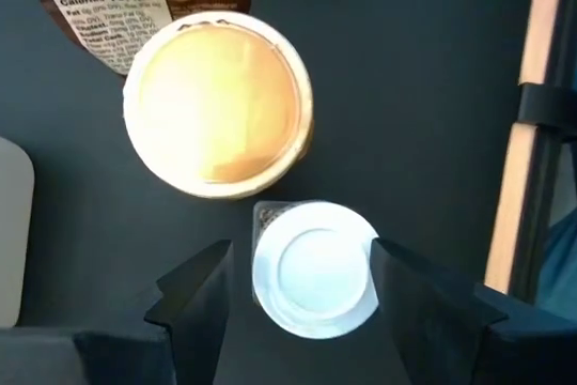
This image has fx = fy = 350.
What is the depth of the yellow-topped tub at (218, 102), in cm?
11.1
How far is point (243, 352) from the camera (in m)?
0.22
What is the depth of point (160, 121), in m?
0.11
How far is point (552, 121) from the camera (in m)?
0.22
